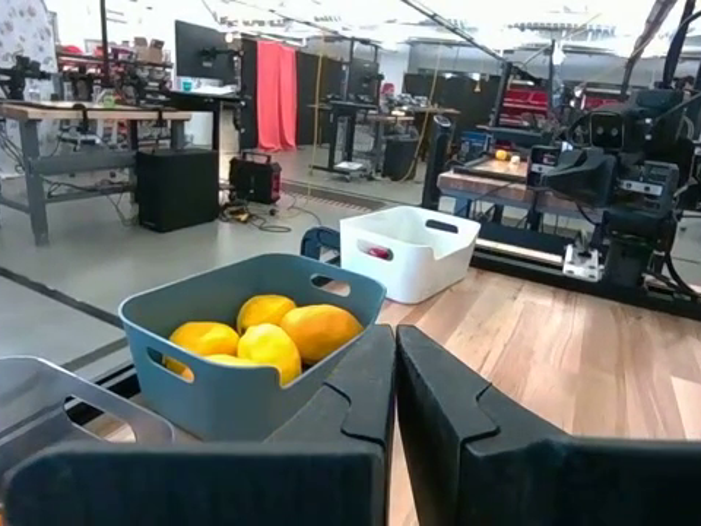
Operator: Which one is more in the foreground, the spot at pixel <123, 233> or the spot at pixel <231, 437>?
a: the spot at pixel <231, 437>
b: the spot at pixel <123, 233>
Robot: a
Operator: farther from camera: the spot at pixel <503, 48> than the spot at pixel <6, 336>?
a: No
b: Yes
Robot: b
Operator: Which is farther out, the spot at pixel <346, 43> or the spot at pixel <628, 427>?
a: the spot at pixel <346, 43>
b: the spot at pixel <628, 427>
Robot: a
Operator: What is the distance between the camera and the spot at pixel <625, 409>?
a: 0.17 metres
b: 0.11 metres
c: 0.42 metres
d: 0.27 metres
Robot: c
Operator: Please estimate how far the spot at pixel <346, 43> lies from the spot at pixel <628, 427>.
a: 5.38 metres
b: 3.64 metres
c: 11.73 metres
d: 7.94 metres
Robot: a
